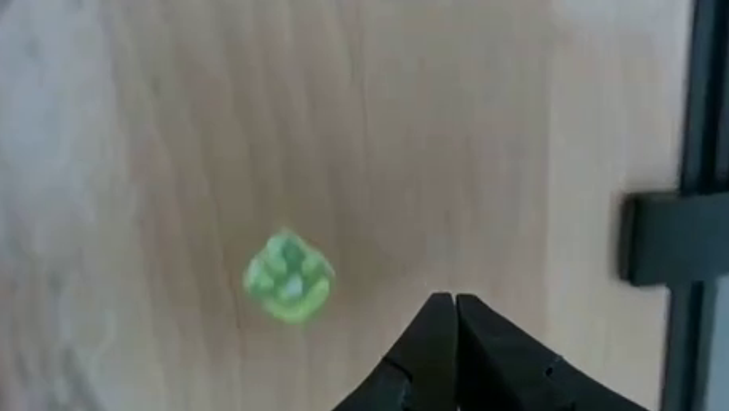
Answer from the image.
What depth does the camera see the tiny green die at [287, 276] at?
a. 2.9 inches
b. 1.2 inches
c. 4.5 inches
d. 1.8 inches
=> c
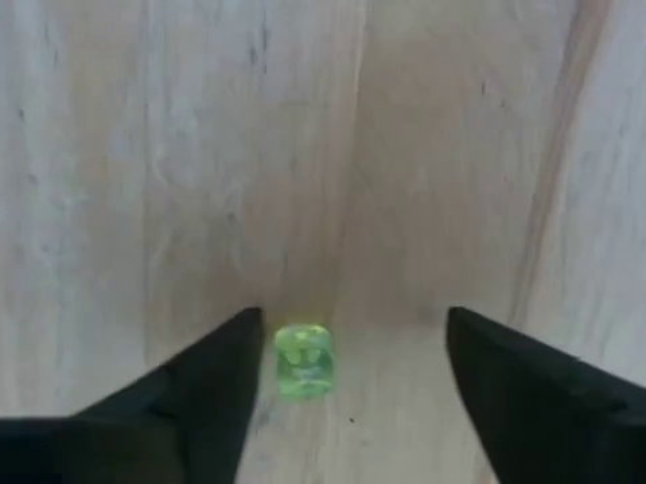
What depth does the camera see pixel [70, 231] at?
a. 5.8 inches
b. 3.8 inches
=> b
